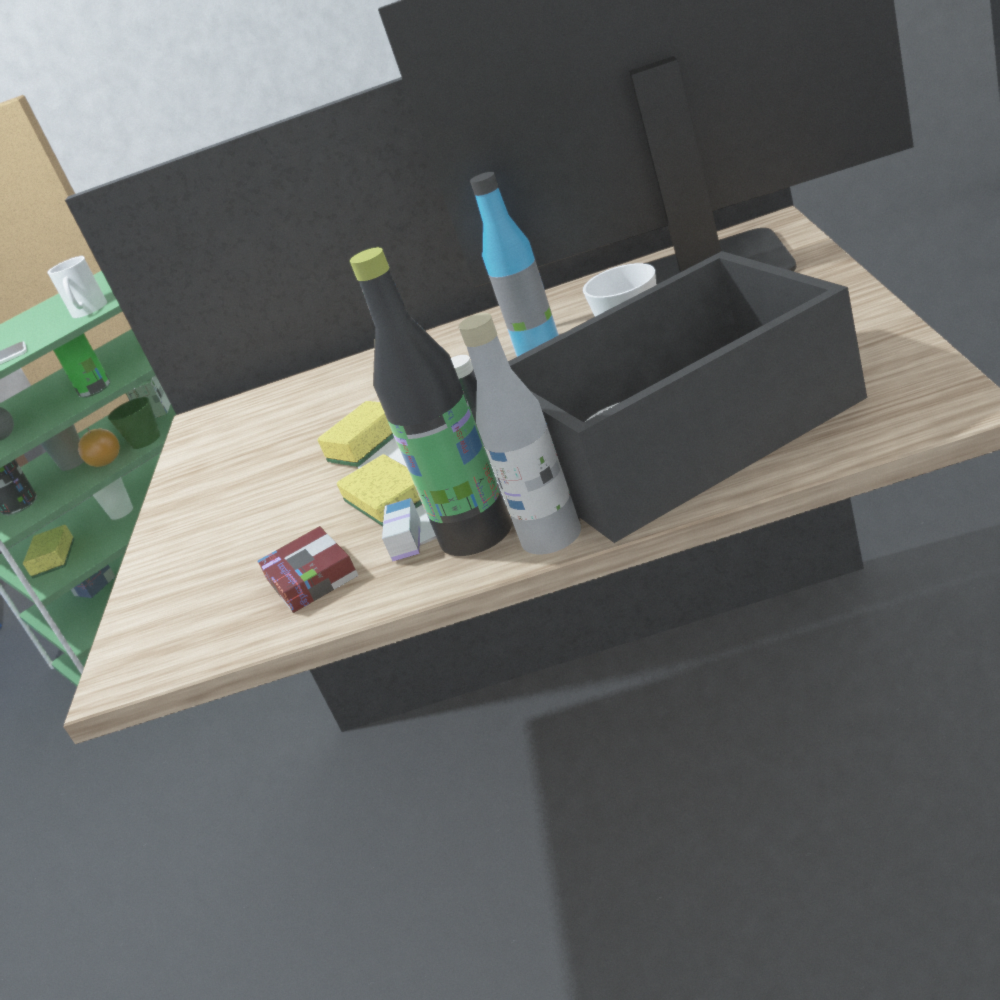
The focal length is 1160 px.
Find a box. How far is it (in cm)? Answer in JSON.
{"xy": [307, 568], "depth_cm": 115.7}
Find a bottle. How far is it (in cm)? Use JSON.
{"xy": [431, 420], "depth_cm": 105.2}
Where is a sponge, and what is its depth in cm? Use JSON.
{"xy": [378, 487], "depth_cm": 124.8}
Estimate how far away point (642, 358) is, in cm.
123.7
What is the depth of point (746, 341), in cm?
105.3
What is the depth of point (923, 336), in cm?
121.1
